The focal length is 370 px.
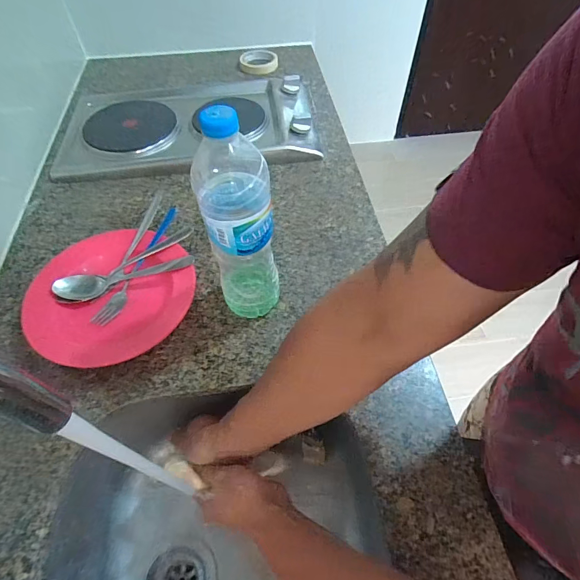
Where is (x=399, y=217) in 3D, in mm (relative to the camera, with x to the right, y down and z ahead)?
(502, -332, 1687)

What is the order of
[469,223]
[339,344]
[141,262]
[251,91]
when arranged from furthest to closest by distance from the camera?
[251,91]
[141,262]
[339,344]
[469,223]

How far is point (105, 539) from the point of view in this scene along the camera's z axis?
506mm

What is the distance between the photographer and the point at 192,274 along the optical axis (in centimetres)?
50.9

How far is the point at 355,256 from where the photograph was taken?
22.30 inches

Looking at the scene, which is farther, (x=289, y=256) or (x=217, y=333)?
(x=289, y=256)

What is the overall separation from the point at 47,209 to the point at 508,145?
67.6 cm

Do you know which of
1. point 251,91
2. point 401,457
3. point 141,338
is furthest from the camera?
point 251,91

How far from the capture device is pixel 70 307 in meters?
0.49

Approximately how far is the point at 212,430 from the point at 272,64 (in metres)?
0.84

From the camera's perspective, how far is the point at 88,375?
0.46 metres

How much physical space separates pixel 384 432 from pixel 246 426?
0.16 meters

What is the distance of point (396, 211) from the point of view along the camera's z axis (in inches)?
67.22

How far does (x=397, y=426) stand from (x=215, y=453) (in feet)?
0.73

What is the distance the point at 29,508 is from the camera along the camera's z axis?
37.3 cm

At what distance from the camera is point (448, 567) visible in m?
0.34

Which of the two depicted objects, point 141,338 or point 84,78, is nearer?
point 141,338

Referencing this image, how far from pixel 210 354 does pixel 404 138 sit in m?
2.05

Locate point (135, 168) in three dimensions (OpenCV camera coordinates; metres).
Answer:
(-0.280, -0.221, 0.666)

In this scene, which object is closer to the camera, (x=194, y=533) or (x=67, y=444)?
(x=67, y=444)

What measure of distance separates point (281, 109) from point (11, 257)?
556mm

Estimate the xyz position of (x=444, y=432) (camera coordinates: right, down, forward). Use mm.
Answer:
(175, 161, 417)

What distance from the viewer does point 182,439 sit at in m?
0.51
